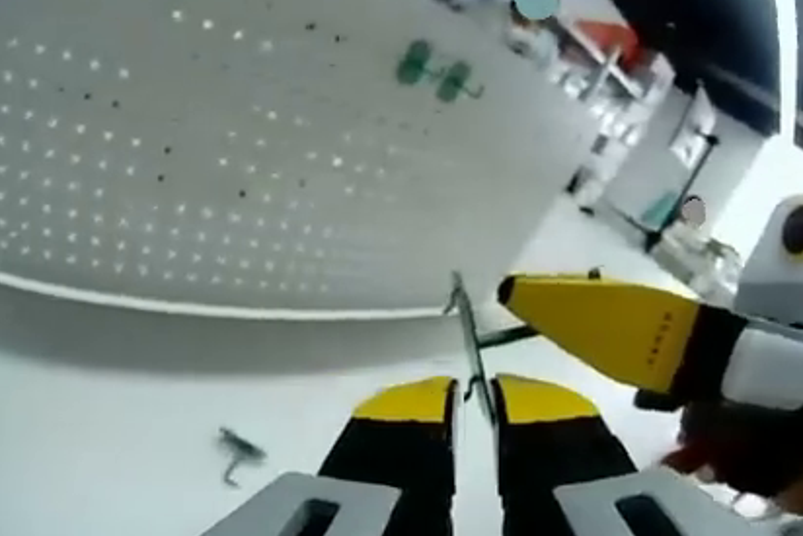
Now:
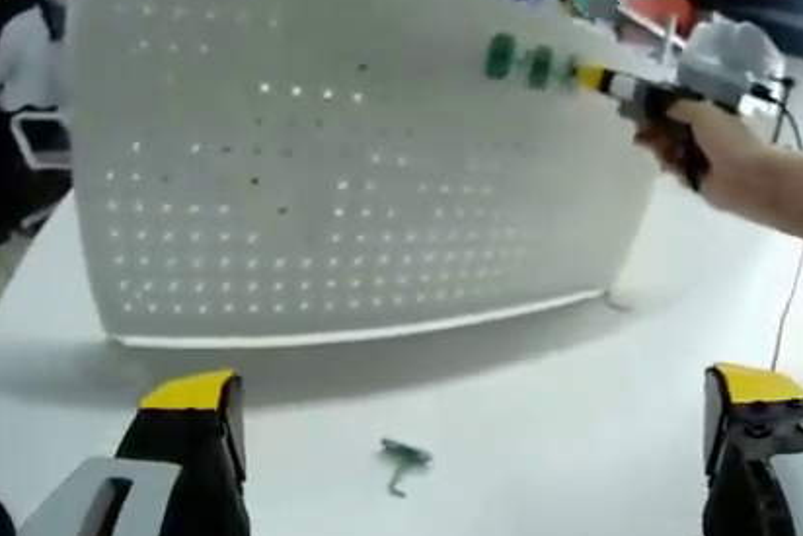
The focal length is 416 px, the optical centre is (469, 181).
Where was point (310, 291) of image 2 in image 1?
[176, 260]
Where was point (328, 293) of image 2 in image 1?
[192, 265]
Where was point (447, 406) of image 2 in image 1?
[292, 402]
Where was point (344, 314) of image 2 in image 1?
[205, 288]
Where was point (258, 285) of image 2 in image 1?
[126, 245]
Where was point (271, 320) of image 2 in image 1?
[134, 282]
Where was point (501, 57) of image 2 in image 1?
[415, 64]
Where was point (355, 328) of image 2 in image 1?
[216, 304]
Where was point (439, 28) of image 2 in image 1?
[356, 19]
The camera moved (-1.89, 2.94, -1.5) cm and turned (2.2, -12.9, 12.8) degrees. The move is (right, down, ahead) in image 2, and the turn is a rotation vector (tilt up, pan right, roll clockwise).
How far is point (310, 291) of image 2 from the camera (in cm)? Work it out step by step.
Match in image 1: (176, 260)
Lens distortion: too large to triangulate
Estimated depth ≈ 36.8 cm
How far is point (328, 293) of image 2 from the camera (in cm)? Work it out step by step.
Match in image 1: (192, 265)
Lens distortion: too large to triangulate
Estimated depth ≈ 38.0 cm
